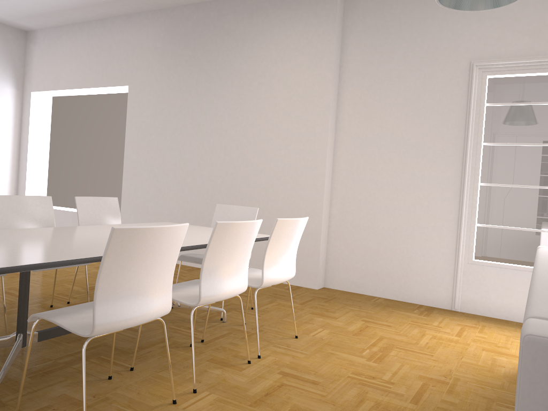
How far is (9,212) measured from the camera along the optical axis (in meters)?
3.61

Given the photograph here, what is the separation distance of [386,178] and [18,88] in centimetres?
653

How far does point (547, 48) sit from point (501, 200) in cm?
148

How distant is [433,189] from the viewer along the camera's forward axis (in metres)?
4.94

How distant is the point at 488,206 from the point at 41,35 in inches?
292

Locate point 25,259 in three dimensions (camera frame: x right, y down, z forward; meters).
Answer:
(-1.15, 0.29, 2.19)

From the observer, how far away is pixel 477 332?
4.08 m

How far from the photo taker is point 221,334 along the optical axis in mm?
3553

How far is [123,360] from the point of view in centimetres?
292

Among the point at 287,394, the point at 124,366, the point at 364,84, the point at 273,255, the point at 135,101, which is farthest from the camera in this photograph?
the point at 135,101

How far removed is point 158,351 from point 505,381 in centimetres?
224

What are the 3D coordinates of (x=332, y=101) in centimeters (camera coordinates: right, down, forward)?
(66, -106, 537)

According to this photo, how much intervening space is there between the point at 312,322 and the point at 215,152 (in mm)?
2872

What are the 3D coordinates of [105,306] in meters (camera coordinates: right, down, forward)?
(-0.71, 0.47, 2.01)

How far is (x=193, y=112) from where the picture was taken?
632 centimetres

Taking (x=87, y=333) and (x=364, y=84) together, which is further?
(x=364, y=84)

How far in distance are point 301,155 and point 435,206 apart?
1.58m

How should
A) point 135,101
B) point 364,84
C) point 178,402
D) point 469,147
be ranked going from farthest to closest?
point 135,101 > point 364,84 > point 469,147 > point 178,402

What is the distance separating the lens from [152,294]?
2.23m

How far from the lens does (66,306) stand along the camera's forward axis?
4.02 metres

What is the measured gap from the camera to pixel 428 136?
497cm

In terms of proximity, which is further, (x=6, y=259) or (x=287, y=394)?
(x=287, y=394)

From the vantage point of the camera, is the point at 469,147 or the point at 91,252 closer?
the point at 91,252
